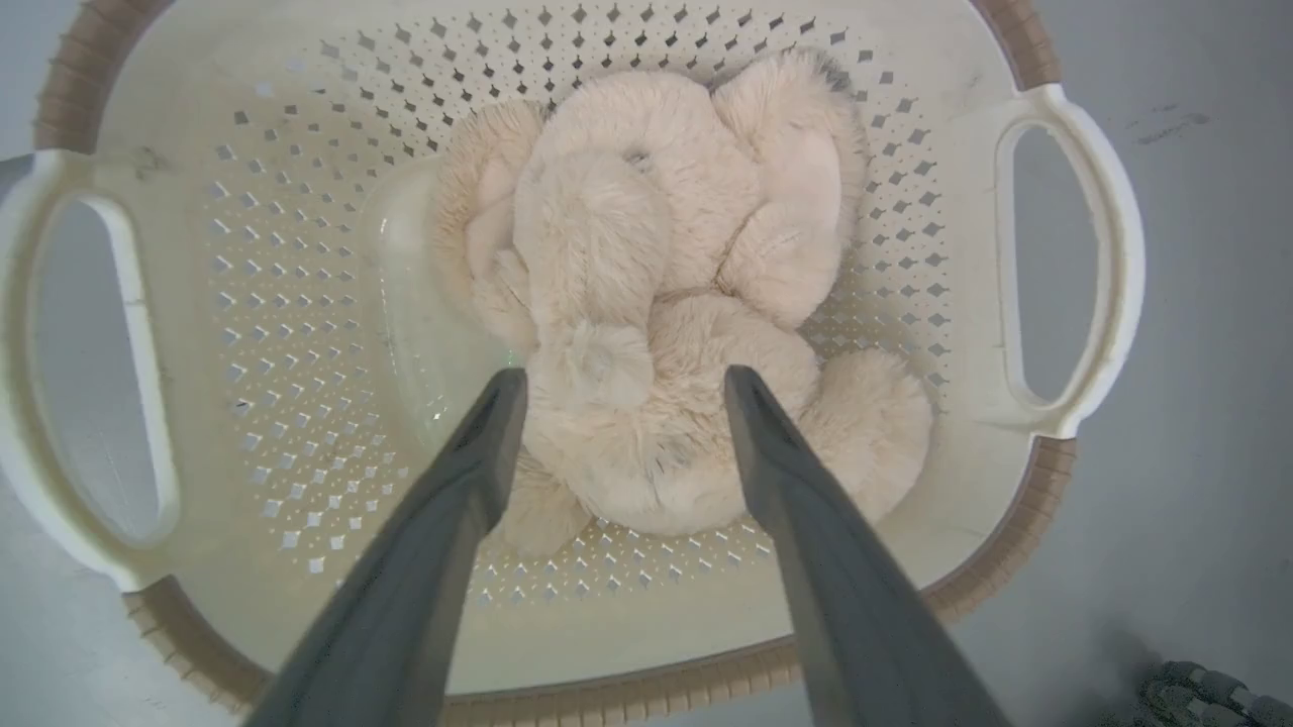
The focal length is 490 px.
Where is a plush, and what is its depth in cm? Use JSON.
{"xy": [643, 215], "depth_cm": 17.8}
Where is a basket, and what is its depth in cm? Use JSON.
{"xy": [244, 124], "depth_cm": 16.8}
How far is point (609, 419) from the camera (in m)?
0.184
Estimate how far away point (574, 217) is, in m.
0.173
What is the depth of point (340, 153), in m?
0.218
